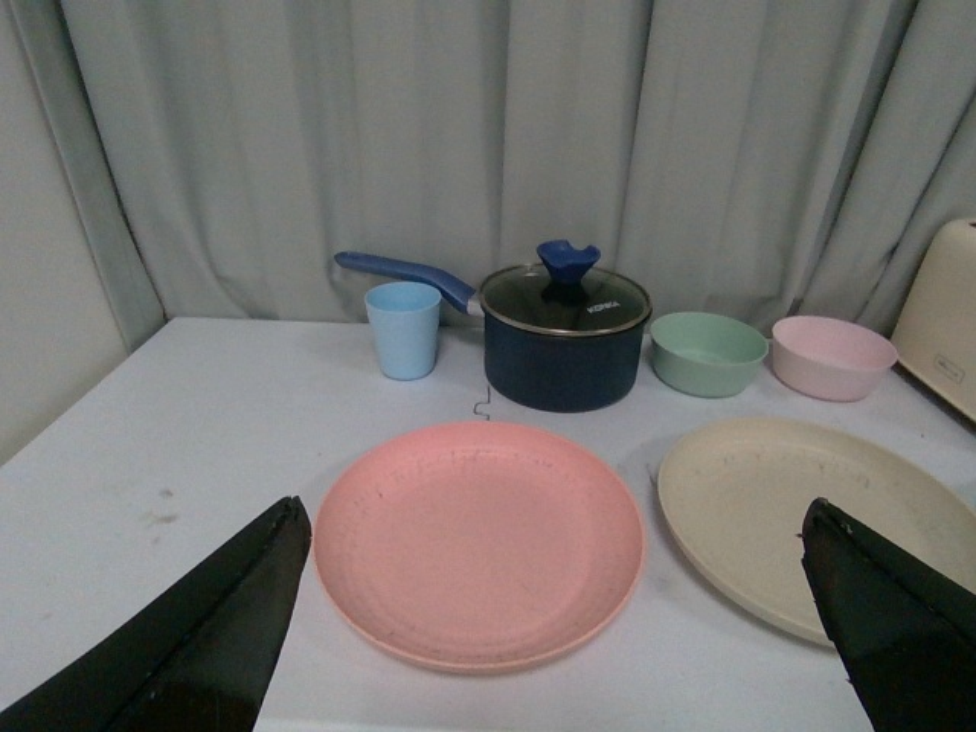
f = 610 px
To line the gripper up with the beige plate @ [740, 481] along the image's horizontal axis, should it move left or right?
right
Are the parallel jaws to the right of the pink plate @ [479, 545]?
yes
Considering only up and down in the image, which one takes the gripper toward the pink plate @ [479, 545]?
down
